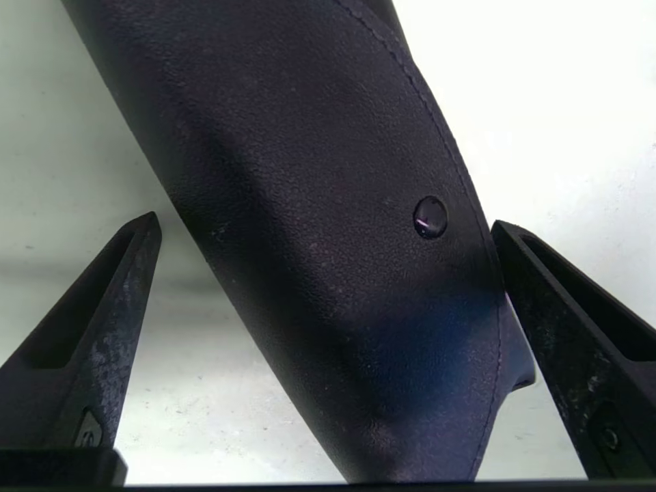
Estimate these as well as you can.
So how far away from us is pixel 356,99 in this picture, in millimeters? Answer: 94 millimeters
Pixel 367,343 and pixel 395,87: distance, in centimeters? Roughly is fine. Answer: 6 centimeters
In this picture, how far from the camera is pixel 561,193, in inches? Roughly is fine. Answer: 6 inches
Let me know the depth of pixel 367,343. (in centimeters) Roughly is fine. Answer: 10 centimeters
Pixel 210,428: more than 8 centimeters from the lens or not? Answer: Yep
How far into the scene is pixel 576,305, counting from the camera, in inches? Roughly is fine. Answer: 4 inches
